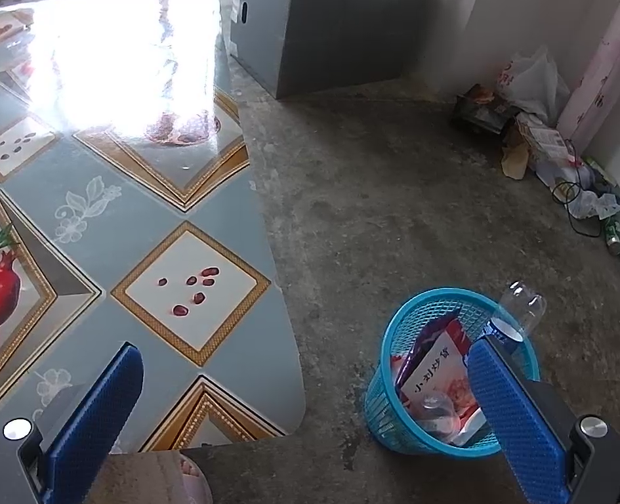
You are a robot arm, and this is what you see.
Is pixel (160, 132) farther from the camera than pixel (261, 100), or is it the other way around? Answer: pixel (261, 100)
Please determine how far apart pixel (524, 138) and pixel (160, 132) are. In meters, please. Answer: 1.208
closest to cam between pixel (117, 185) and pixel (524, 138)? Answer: pixel (117, 185)
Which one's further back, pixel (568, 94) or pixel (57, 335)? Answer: pixel (568, 94)
